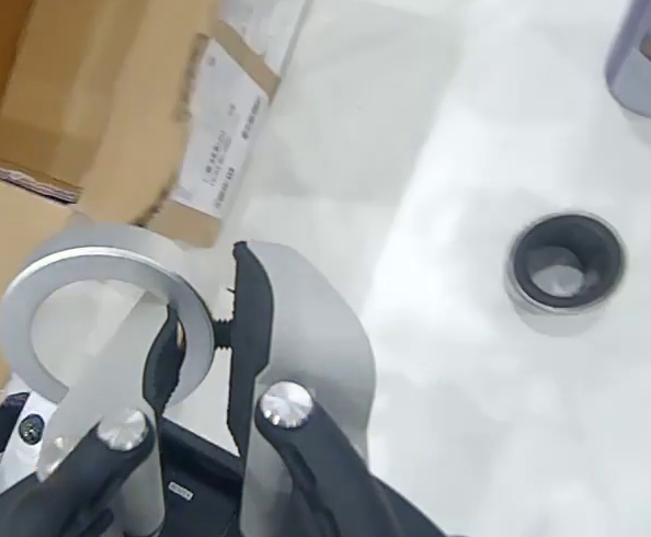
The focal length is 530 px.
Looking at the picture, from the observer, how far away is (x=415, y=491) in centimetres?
35.7

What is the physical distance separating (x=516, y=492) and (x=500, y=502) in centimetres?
1.2

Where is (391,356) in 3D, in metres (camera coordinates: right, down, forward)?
(0.043, 0.059, 0.371)

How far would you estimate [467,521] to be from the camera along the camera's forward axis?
13.65 inches

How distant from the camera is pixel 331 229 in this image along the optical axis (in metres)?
0.391

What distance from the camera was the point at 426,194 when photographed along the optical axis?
0.374 meters

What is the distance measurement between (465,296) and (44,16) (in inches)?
18.72

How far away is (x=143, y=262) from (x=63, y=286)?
0.019m

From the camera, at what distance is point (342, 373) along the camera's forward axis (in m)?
0.097

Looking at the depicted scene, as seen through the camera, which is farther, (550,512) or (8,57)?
(8,57)

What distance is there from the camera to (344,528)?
70 mm

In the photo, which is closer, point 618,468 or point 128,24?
point 618,468

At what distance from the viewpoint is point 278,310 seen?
0.103 m

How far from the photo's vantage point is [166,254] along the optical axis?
0.381 ft

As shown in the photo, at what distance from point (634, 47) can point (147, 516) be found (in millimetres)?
311

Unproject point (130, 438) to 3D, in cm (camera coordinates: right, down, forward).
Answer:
(-3.1, 2.7, 7.7)

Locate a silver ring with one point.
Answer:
[99,243]

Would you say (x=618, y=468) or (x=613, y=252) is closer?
(x=613, y=252)
